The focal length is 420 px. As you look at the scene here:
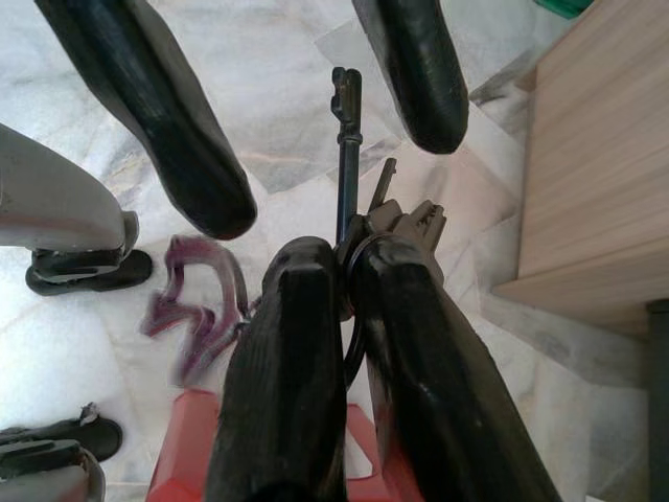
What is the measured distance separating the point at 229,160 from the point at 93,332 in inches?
28.02

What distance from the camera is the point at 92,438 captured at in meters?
0.632

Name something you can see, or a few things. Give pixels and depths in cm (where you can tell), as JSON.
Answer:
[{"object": "pink charm", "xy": [192, 309]}, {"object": "keys", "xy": [348, 195], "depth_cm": 11.6}]

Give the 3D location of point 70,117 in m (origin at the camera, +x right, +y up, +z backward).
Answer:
(-0.481, 0.234, -0.774)

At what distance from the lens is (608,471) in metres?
0.863

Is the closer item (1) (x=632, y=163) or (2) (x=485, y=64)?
(1) (x=632, y=163)

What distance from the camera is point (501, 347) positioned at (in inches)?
34.49

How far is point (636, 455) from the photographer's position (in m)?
0.881

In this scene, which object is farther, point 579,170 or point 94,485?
point 579,170

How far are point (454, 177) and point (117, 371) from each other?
0.760 metres

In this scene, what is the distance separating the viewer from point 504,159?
3.218 feet

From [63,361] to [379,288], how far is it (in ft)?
2.464

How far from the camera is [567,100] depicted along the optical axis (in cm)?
83.8

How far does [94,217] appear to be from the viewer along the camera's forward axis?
0.380 m

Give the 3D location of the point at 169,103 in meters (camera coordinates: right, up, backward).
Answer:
(-0.031, 0.027, -0.081)

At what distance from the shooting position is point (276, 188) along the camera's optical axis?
83.5cm

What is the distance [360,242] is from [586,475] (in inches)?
40.21

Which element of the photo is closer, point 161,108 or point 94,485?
point 161,108
